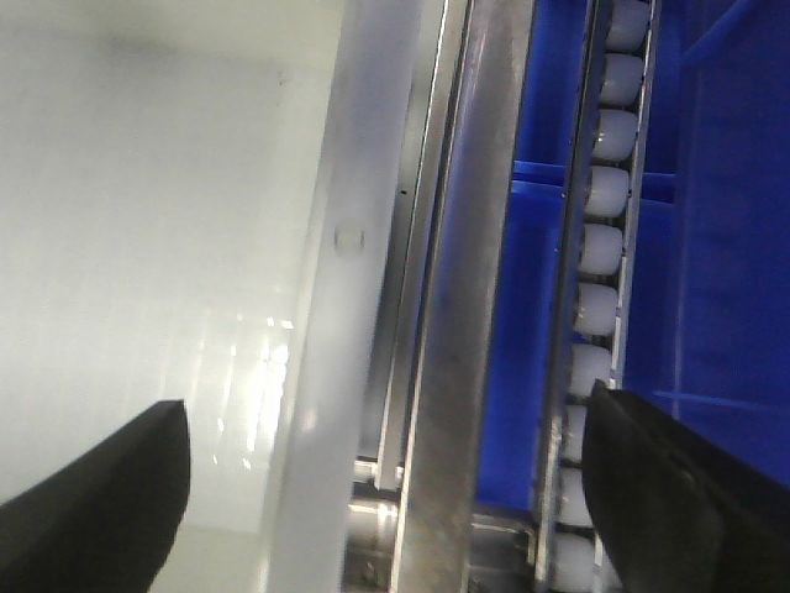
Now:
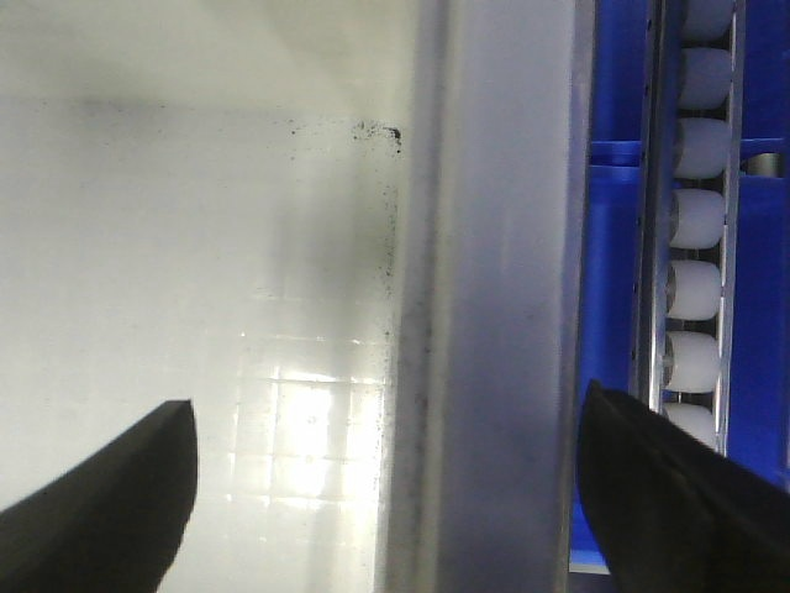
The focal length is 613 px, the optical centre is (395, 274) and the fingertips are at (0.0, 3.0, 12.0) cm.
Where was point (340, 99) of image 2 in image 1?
[320, 57]
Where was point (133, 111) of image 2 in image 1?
[148, 52]
